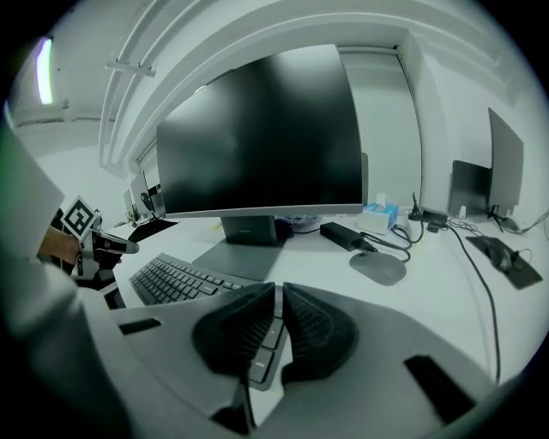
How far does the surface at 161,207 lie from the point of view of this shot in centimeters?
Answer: Approx. 99.5 centimetres
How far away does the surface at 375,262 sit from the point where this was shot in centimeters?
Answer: Approx. 20.5 centimetres
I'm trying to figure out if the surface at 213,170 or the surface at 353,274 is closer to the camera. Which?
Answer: The surface at 353,274
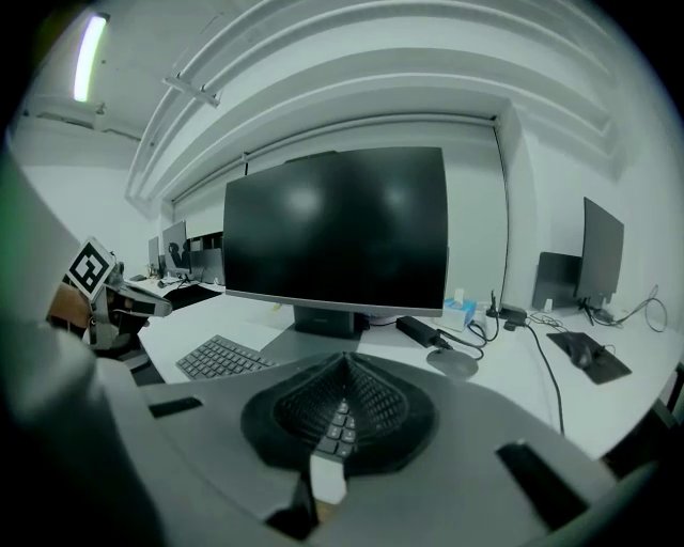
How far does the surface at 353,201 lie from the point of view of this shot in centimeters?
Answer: Approx. 28.8 centimetres
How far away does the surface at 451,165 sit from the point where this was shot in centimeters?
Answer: Approx. 68.0 centimetres
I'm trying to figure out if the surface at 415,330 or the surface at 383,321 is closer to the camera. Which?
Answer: The surface at 415,330
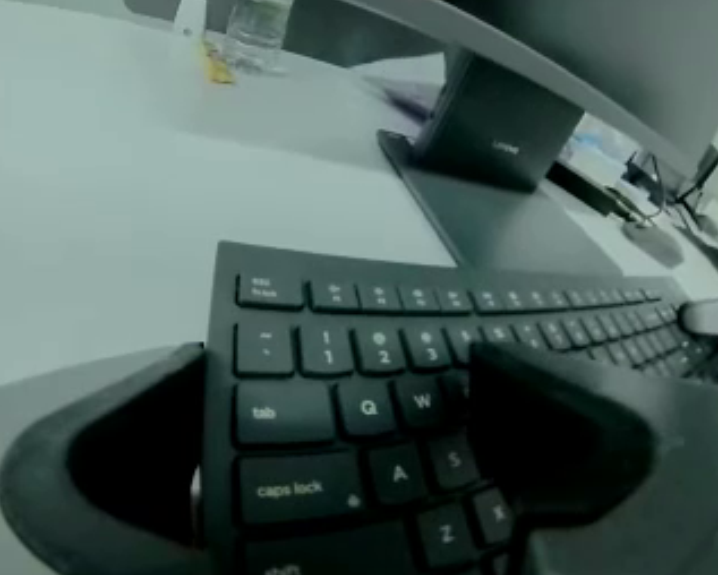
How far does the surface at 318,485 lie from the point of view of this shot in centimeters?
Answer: Approx. 8.8 centimetres
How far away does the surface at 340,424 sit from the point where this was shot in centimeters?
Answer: Approx. 10.1 centimetres
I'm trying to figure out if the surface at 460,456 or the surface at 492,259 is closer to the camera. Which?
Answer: The surface at 460,456
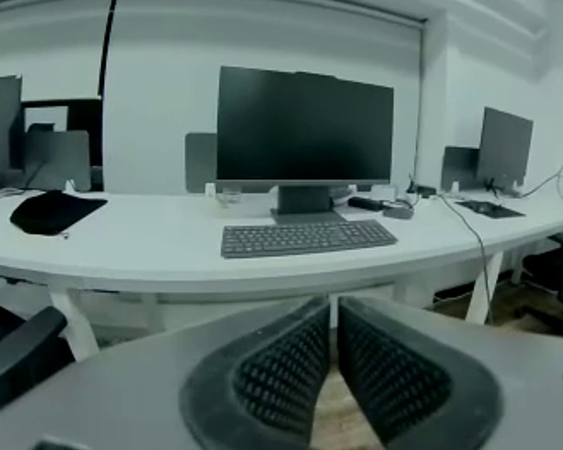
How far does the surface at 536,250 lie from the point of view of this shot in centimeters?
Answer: Approx. 140.8 centimetres
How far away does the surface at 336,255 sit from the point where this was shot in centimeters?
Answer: Approx. 57.7 centimetres
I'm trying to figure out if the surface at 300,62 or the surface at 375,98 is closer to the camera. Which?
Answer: The surface at 375,98
